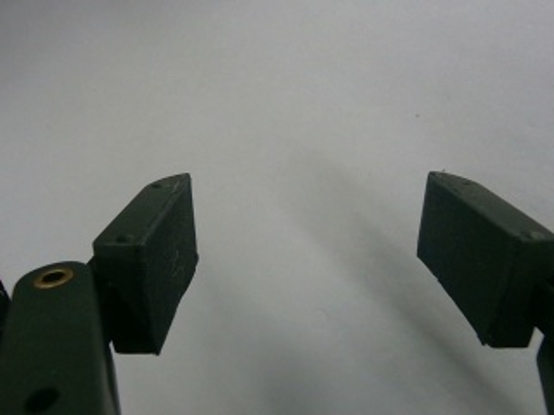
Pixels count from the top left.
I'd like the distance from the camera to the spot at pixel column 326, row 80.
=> About 17.3 centimeters from the camera.
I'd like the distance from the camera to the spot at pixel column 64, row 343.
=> About 5.6 centimeters from the camera.
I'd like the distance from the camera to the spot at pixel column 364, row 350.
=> About 12.7 centimeters from the camera.
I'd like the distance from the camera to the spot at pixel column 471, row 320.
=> About 8.3 centimeters from the camera.
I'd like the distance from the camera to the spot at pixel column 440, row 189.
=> About 9.3 centimeters from the camera.
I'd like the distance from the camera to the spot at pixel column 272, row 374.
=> About 13.4 centimeters from the camera.
